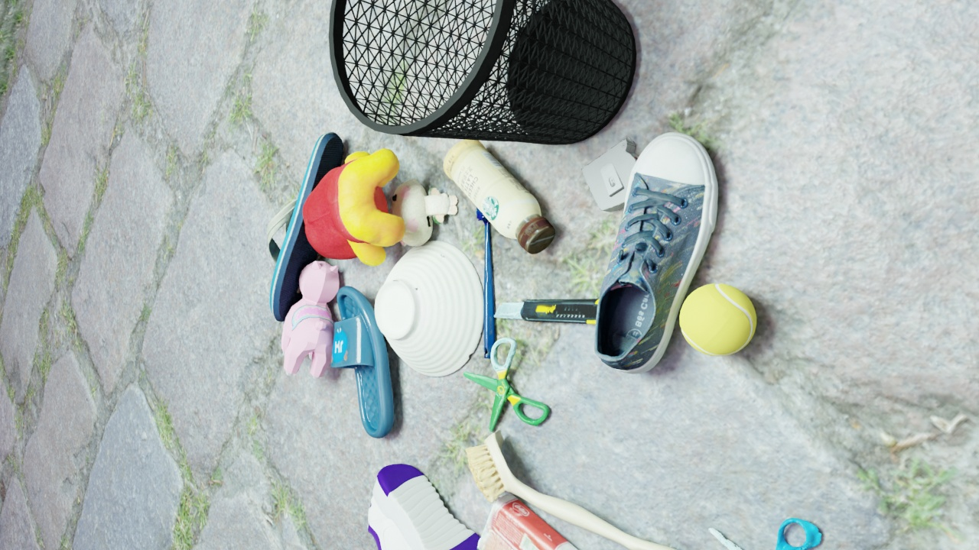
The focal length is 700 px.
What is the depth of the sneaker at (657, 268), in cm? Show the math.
Opposite edges: (688, 135), (630, 371)
Physical size parallel to the image plane ≈ 22.5 cm
Size in pixels = √((688 − 630)² + (371 − 135)²) = 243 px
Distance from the camera = focal length × physical size ÷ size in pixels = 700 × 22.5 ÷ 243 = 64.8 cm
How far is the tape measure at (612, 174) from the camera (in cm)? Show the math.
Opposite edges: (618, 142), (618, 210)
Physical size parallel to the image plane ≈ 7.0 cm
Size in pixels = 210 − 142 = 68 px
Distance from the camera = focal length × physical size ÷ size in pixels = 700 × 7.0 ÷ 68 = 72.1 cm
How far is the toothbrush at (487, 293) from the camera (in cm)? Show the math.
Opposite edges: (481, 212), (489, 358)
Physical size parallel to the image plane ≈ 17.5 cm
Size in pixels = √((489 − 481)² + (358 − 212)²) = 146 px
Distance from the camera = focal length × physical size ÷ size in pixels = 700 × 17.5 ÷ 146 = 83.9 cm
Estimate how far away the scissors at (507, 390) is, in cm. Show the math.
Opposite edges: (496, 340), (540, 425)
Physical size parallel to the image plane ≈ 11.1 cm
Size in pixels = √((540 − 496)² + (425 − 340)²) = 96 px
Distance from the camera = focal length × physical size ÷ size in pixels = 700 × 11.1 ÷ 96 = 80.9 cm
